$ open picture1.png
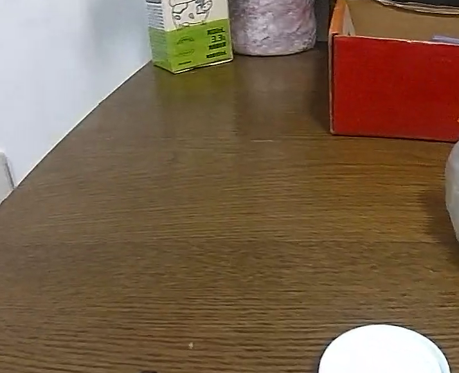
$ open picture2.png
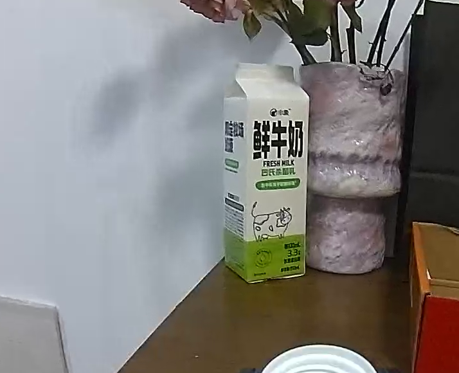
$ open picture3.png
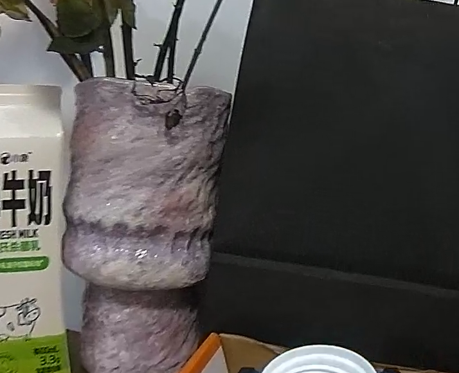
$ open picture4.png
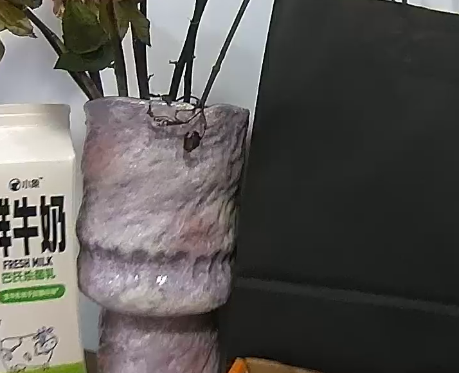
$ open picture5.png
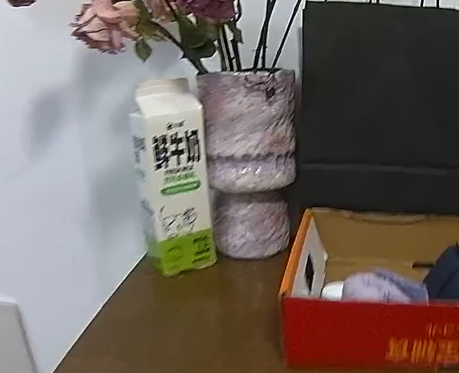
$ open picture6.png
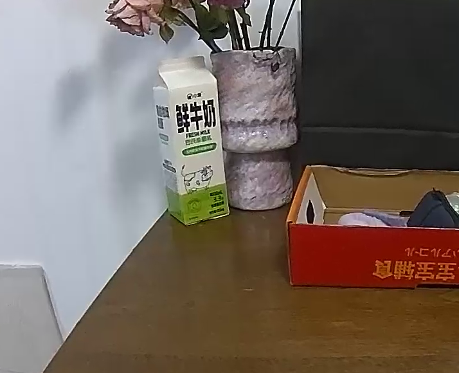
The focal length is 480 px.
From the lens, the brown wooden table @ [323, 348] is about three hundred ninety-two millimetres away.
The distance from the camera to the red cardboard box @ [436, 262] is four hundred fifty-one millimetres.
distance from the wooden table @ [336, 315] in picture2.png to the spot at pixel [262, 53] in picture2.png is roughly three hundred eighty-six millimetres
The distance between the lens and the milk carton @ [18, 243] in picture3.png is three hundred twenty-eight millimetres.
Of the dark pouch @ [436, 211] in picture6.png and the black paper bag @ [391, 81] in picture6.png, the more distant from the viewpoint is the black paper bag.
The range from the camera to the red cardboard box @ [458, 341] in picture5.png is three hundred forty-seven millimetres.
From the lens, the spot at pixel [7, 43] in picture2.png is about seven hundred eighty-three millimetres away.
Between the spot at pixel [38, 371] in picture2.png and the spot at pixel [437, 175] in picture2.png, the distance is eight hundred nine millimetres.
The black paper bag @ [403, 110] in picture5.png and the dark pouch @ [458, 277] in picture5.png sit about two hundred twenty-seven millimetres from each other.
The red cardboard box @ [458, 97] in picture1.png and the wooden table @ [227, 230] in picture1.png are one hundred seventy-eight millimetres apart.
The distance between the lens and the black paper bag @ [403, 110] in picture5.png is five hundred forty-seven millimetres.
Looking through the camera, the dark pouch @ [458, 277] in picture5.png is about four hundred six millimetres away.
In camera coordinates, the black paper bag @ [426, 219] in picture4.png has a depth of two hundred ninety-five millimetres.
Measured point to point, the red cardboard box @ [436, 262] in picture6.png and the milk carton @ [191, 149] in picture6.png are three hundred seventy millimetres apart.
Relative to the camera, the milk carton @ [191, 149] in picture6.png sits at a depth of six hundred seventy-eight millimetres.
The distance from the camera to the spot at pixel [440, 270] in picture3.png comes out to three hundred one millimetres.
